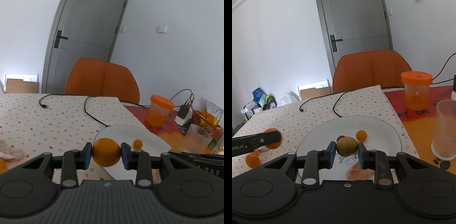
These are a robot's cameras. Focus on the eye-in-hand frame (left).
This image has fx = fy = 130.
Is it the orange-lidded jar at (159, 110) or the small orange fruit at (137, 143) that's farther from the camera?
The orange-lidded jar
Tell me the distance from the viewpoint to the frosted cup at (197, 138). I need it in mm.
297 mm
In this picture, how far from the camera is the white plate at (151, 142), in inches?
12.9 in
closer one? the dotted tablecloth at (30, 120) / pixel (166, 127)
The dotted tablecloth at (30, 120)
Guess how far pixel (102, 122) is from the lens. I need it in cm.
38.1 cm
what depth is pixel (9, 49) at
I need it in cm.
103.9 cm
